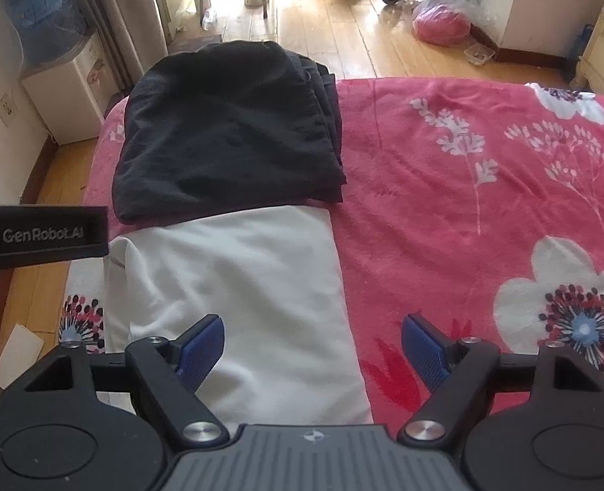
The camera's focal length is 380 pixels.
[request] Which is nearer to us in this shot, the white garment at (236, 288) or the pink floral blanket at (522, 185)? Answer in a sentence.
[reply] The white garment is closer to the camera.
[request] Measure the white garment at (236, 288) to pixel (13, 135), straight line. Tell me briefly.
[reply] approx 1.197 metres
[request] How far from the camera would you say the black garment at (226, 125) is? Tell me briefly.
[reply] Somewhere near 0.437 metres.
